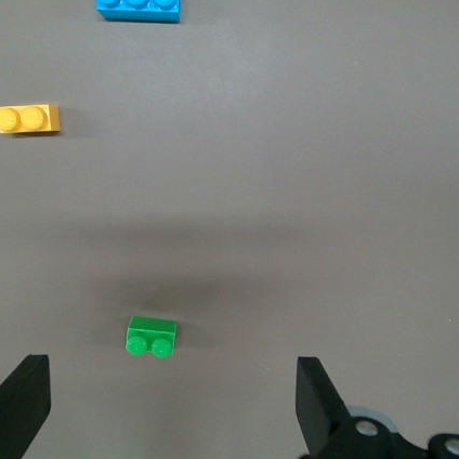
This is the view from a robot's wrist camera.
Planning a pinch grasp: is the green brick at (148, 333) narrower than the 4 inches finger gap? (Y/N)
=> Y
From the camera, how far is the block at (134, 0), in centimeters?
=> about 46.3 centimeters
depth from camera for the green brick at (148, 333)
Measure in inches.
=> about 21.8 inches
